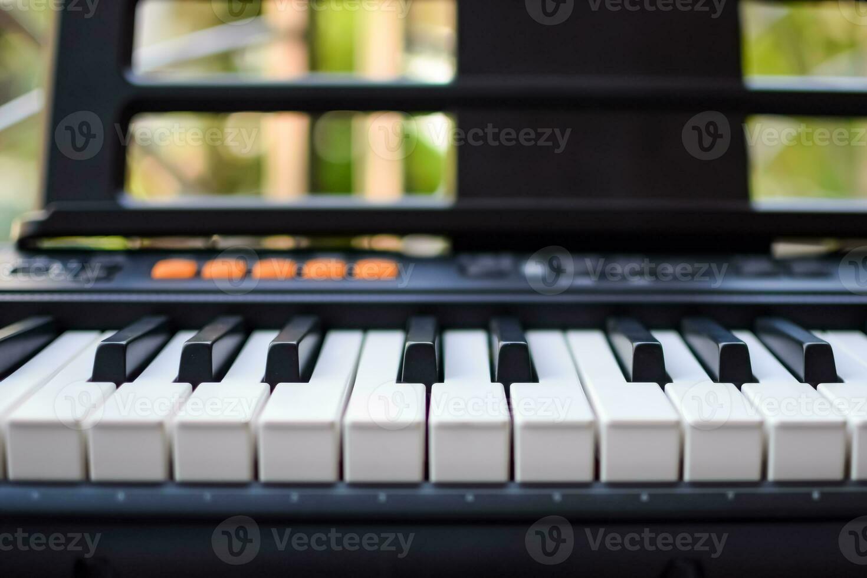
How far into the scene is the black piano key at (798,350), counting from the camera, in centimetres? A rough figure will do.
24 centimetres.

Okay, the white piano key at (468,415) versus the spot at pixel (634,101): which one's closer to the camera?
The white piano key at (468,415).

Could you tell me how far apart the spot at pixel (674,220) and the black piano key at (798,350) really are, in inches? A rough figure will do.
3 inches.

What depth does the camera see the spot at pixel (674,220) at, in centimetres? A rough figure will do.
30 centimetres.

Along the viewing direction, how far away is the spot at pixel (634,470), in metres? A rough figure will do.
0.20 metres.

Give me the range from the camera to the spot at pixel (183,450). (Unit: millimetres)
203 millimetres.

